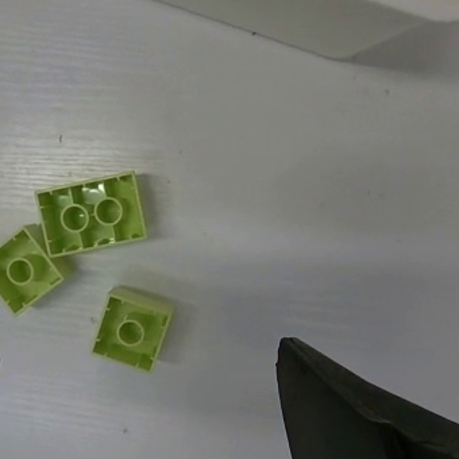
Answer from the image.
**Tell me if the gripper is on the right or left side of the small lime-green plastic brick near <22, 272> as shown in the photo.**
right

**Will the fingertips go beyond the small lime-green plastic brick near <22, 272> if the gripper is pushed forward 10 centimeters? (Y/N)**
Y

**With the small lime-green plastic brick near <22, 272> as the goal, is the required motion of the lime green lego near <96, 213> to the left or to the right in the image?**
left

